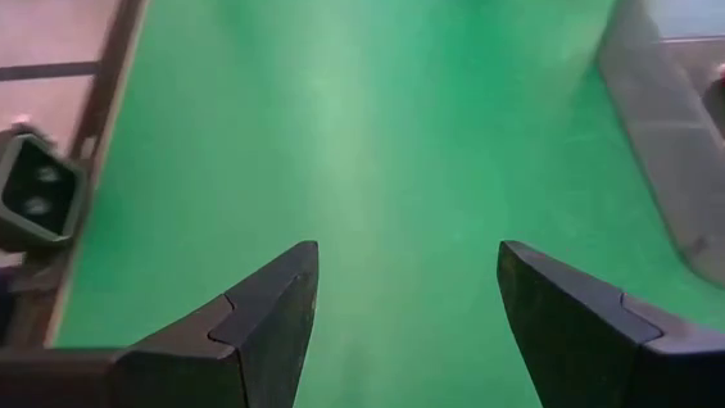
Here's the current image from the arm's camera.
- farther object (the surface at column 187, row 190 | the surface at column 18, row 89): The surface at column 18, row 89.
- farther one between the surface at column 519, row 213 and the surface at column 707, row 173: The surface at column 519, row 213.
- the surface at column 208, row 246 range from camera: 0.222 meters.
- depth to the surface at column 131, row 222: 0.231 meters.
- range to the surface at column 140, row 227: 0.229 meters.
